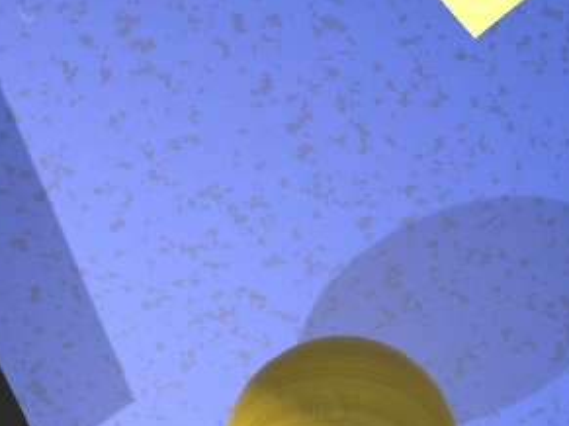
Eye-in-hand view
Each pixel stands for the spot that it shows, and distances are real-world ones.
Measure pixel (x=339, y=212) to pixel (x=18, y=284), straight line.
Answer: about 0.099 m
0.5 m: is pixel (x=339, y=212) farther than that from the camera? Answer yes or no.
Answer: no
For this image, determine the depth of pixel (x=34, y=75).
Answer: about 0.307 m
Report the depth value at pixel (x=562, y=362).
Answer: about 0.330 m
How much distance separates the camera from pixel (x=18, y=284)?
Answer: about 0.339 m
